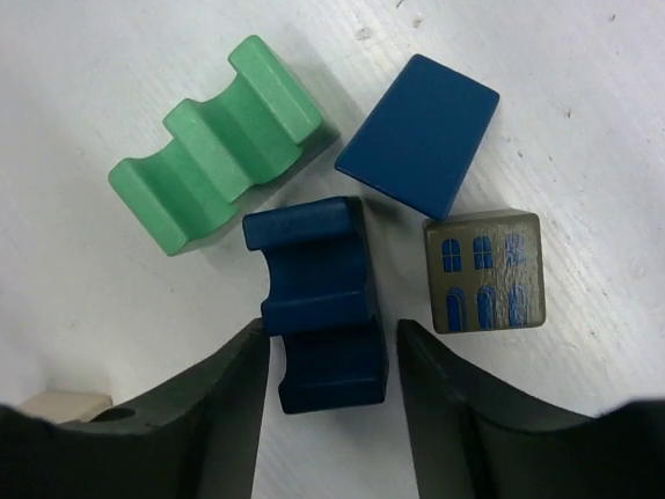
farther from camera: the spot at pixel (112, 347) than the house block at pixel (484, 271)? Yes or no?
yes
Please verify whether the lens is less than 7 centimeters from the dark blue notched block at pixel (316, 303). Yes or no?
no
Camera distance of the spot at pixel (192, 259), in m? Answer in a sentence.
The estimated depth of the spot at pixel (192, 259) from the camera is 0.150 meters.
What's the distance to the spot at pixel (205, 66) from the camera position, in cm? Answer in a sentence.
The distance from the camera to the spot at pixel (205, 66) is 14.1 centimeters.
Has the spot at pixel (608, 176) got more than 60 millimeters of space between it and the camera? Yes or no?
yes
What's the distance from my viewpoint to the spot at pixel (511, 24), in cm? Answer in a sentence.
Relative to the camera, the spot at pixel (511, 24) sits at a depth of 12.3 centimeters.
